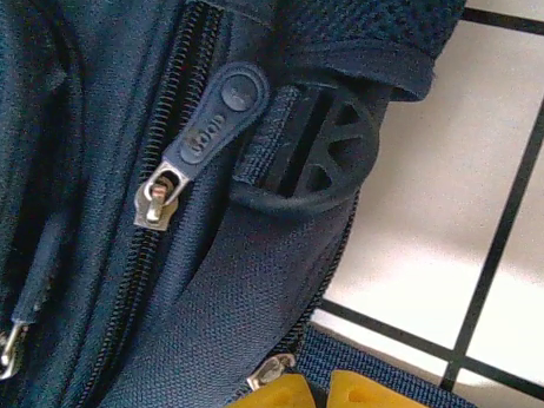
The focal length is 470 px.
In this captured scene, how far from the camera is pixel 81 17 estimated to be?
4.95 inches

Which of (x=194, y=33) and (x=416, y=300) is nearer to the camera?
(x=194, y=33)

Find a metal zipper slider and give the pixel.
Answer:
[273, 370]

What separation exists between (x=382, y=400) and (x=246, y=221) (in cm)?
5.3

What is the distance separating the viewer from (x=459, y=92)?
0.455ft

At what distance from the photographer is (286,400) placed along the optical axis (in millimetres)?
77

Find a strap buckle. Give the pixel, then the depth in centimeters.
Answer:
(317, 159), 10.8 centimeters

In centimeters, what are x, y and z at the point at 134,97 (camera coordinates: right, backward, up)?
(-3.2, -11.5, 2.5)

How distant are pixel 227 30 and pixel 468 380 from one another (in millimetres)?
117

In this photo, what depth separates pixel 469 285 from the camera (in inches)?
5.27

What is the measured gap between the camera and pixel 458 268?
0.135 m

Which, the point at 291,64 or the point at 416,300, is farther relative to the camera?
the point at 416,300

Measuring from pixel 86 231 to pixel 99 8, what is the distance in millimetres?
56

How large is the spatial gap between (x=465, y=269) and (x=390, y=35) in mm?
72

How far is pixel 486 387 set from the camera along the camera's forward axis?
0.130 m

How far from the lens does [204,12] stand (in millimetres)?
110

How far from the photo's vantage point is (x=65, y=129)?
12.2 centimetres

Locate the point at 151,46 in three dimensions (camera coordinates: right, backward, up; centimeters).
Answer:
(-2.8, -11.3, 3.7)
